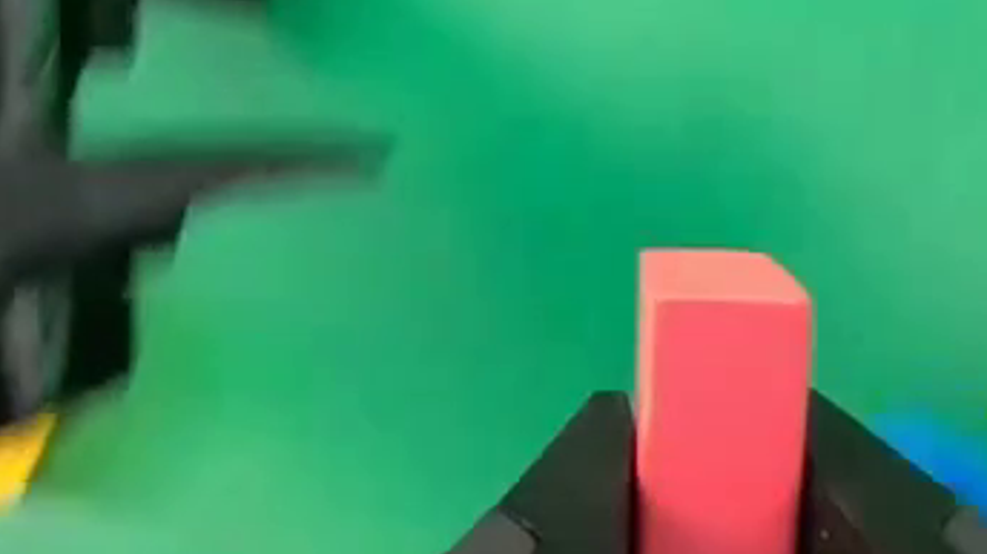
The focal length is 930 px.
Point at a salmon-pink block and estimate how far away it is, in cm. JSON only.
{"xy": [724, 308], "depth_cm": 8.1}
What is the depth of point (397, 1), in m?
0.36
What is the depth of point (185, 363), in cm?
39.5
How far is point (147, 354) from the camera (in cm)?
40.9
